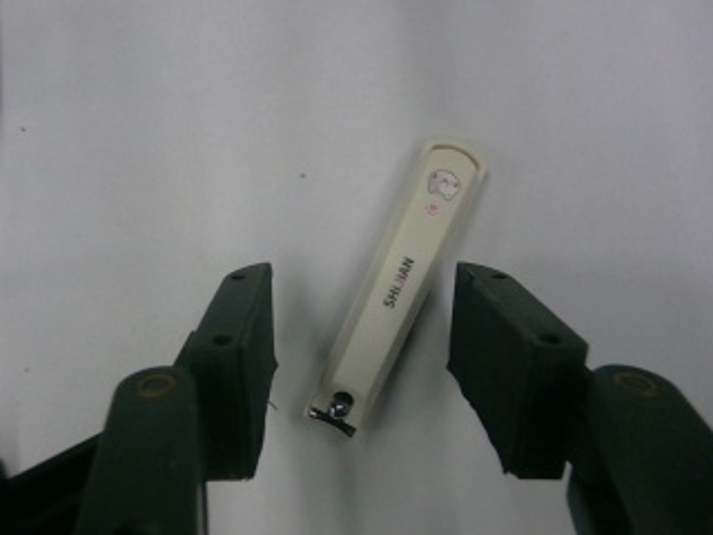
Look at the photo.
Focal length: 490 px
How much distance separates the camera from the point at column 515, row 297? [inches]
3.2 inches, roughly.
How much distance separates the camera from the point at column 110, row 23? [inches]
4.8 inches, roughly.
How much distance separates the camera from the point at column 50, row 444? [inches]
4.4 inches, roughly.
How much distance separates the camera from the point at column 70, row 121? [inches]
4.7 inches, roughly.
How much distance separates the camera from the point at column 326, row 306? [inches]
4.5 inches, roughly.
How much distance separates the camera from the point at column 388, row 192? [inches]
4.7 inches, roughly.
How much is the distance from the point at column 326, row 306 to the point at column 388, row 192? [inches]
My estimate is 1.2 inches.
